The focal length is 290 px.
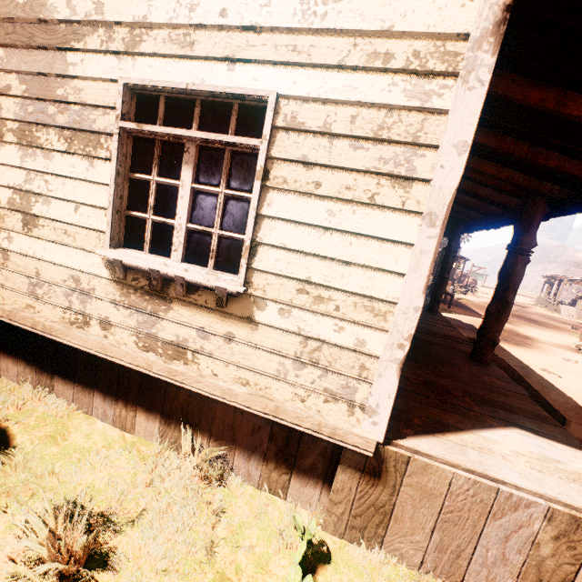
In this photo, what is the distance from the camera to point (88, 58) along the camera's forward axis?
8.27ft

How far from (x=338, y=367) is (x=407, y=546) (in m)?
1.53

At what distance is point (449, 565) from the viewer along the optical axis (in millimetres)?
2246

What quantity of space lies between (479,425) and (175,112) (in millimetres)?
4004

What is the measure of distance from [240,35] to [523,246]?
14.8ft

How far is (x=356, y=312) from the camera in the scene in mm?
2186

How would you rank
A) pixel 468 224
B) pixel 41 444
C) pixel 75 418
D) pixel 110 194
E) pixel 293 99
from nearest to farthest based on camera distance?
pixel 293 99 < pixel 110 194 < pixel 41 444 < pixel 75 418 < pixel 468 224

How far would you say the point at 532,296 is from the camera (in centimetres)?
5738

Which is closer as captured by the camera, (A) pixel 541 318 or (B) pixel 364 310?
(B) pixel 364 310

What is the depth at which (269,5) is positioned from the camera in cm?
205

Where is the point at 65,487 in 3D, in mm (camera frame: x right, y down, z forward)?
(-1861, 1628, 2406)

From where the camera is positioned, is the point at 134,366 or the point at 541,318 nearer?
the point at 134,366

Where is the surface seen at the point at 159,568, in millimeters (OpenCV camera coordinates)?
(-906, 1915, 2006)

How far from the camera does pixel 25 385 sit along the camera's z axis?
3.29m

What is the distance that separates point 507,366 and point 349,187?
5414 mm

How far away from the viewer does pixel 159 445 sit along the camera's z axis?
3.03 meters

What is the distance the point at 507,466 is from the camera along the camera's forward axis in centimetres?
226

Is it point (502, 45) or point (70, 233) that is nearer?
point (502, 45)

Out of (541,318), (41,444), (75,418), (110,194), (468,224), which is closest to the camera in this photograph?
(110,194)

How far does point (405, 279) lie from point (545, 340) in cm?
1595

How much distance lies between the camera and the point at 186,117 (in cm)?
254

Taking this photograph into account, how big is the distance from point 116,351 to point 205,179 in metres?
11.4

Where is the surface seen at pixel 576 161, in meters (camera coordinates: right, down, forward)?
(3.19, -1.44, 3.24)
